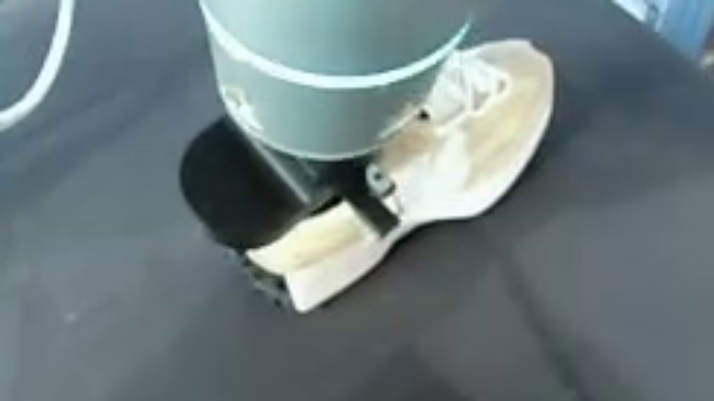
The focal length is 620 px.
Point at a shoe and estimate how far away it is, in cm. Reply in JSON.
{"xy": [460, 153], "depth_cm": 43.6}
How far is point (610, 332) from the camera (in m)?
0.432
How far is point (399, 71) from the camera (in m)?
0.190
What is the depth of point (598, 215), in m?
0.475
